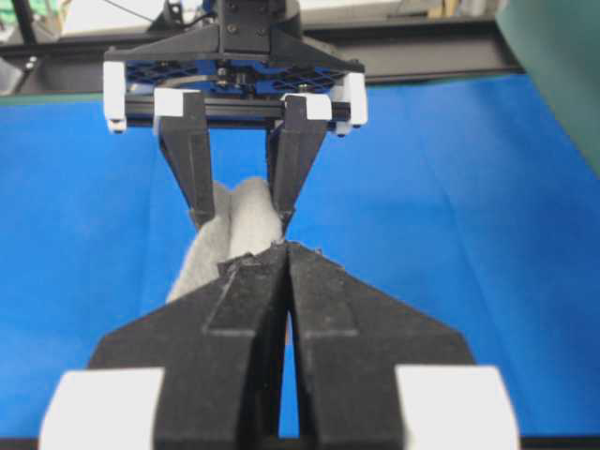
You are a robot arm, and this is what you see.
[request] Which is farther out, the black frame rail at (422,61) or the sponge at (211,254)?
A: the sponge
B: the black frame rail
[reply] B: the black frame rail
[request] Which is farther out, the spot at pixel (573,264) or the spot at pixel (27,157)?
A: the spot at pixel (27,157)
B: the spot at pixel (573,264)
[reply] A: the spot at pixel (27,157)
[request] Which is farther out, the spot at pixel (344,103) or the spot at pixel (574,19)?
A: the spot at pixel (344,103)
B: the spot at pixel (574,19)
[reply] B: the spot at pixel (574,19)
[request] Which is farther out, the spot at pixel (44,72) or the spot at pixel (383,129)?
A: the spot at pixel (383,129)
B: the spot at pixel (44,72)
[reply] B: the spot at pixel (44,72)
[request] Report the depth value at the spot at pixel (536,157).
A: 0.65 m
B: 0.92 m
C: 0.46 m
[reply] A: 0.65 m
